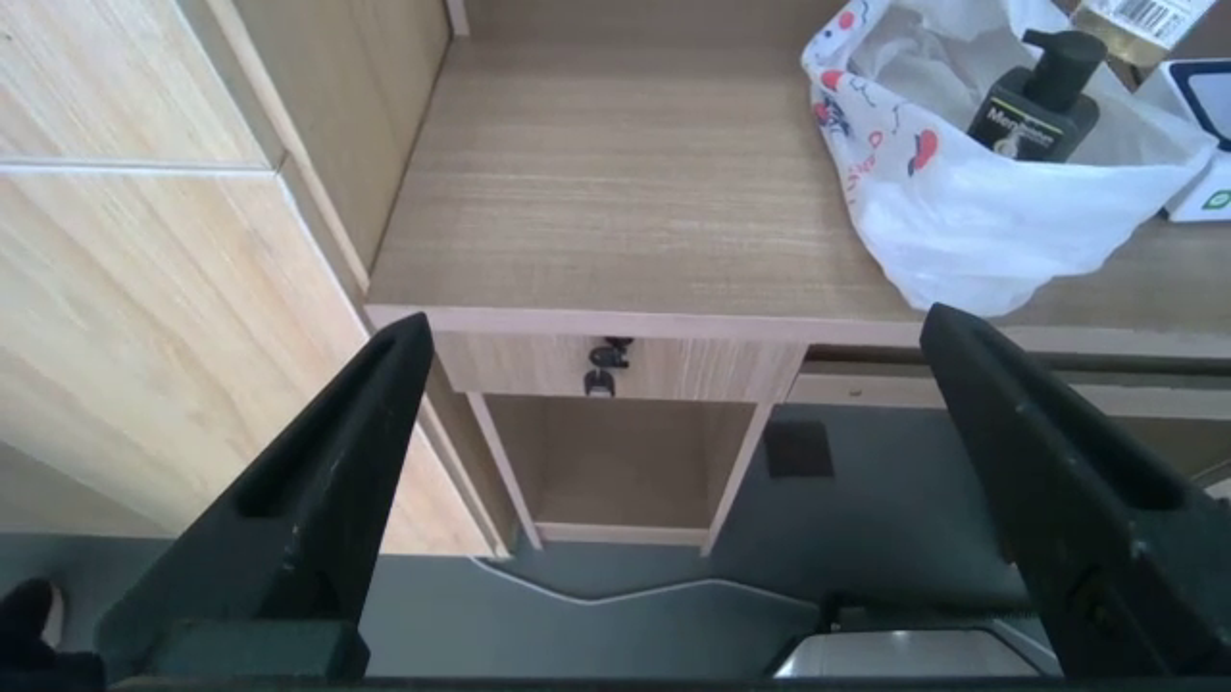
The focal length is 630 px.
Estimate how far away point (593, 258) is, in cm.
44.4
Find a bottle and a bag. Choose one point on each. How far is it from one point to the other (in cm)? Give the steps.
Bottle: pixel (1035, 116), depth ≈ 39.3 cm
Bag: pixel (976, 222), depth ≈ 36.2 cm
Offset across the image ≈ 9.2 cm
Depth offset = 39.3 - 36.2 = 3.1 cm
Straight-line distance = √(offset across the image² + depth offset²) = √(9.2² + 3.1²) = 9.7 cm
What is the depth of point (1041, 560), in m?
0.095
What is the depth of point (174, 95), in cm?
29.7
